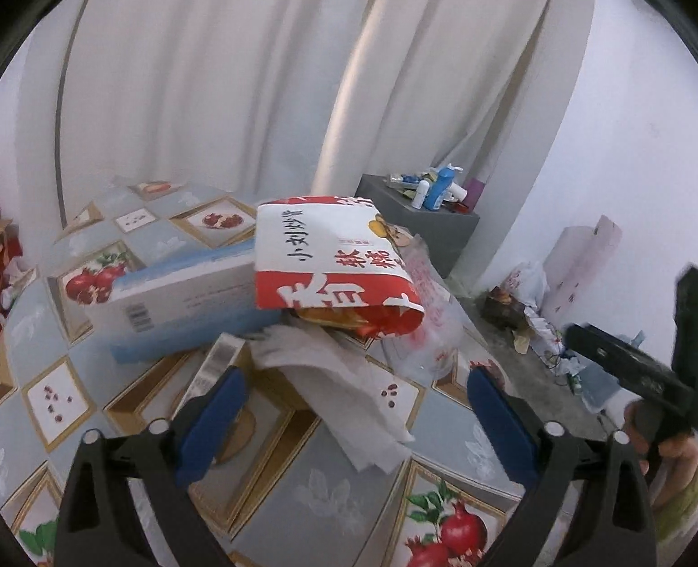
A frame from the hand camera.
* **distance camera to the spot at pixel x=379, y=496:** 16.0 cm
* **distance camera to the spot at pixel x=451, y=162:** 130.6 cm
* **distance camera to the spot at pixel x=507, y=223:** 119.8 cm
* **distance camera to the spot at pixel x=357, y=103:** 84.4 cm
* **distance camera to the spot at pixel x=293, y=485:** 15.3 cm
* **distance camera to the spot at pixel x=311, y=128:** 89.4 cm
